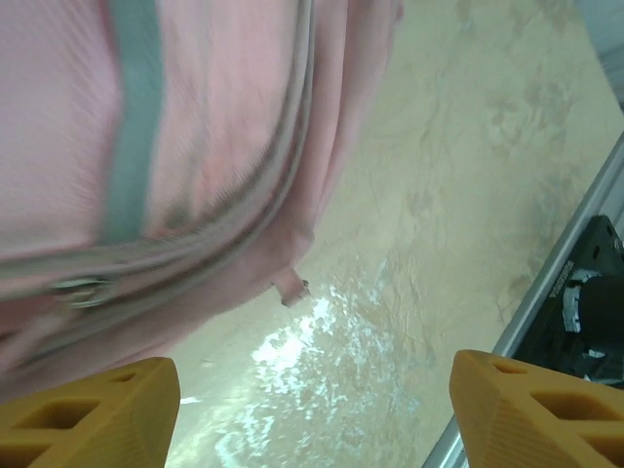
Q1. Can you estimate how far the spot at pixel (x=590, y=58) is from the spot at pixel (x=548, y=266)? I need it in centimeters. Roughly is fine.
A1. 24 cm.

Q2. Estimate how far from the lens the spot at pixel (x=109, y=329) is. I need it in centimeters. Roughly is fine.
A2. 16 cm.

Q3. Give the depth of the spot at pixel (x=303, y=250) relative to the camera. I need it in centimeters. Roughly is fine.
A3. 21 cm.

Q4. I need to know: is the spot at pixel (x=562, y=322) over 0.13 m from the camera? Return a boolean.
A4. True

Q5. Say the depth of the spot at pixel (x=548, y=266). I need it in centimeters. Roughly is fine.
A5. 31 cm.

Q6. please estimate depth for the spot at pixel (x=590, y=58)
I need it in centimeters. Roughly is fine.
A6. 39 cm.

